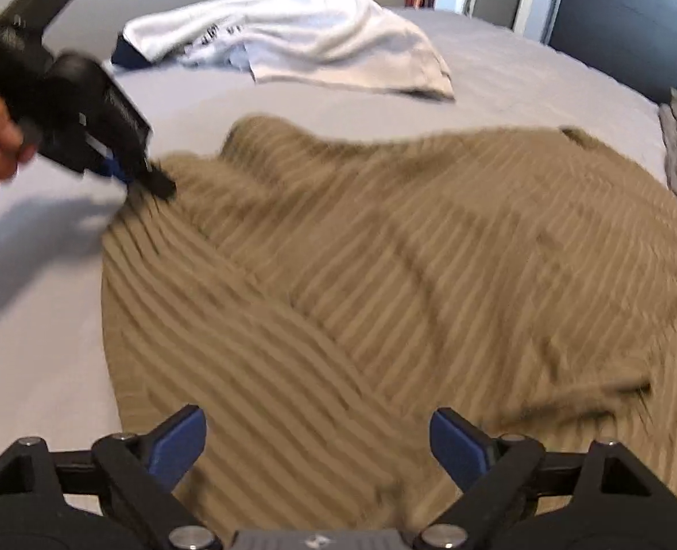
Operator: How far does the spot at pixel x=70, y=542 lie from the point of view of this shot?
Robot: Approximately 4.5 centimeters.
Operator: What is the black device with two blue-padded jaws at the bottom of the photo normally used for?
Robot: It is a gripper, used for grasping and picking up objects.
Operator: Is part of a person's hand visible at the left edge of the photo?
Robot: Yes, some fingers are visible.
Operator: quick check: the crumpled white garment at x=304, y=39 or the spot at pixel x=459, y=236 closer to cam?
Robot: Looks like the spot at pixel x=459, y=236.
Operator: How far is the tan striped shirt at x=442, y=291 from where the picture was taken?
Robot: Close to 27.4 centimeters.
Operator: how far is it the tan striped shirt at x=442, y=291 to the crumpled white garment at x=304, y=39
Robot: That's roughly 43.6 centimeters.
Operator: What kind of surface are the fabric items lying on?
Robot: They are lying on what looks like a bed with a plain, light grey cover.
